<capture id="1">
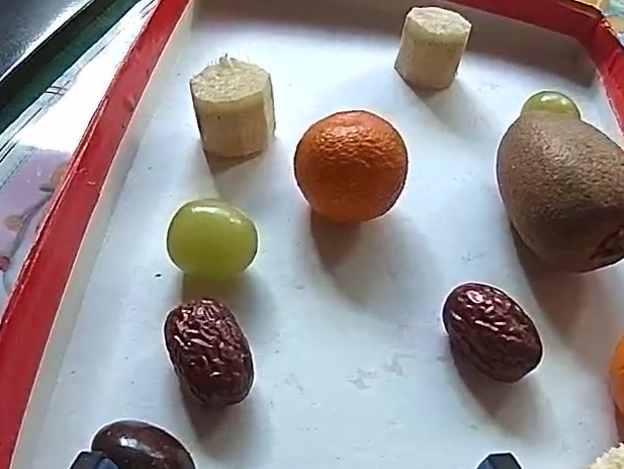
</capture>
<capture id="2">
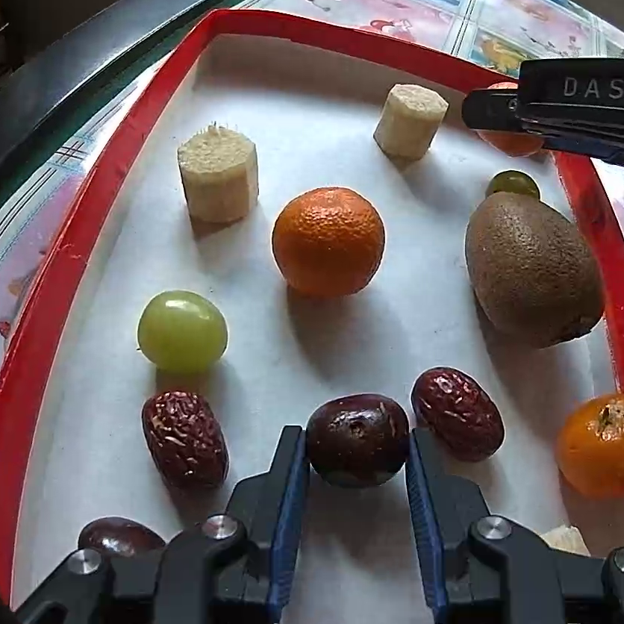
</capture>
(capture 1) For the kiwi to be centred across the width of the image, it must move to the left.
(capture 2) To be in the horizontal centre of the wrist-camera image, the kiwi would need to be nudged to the left.
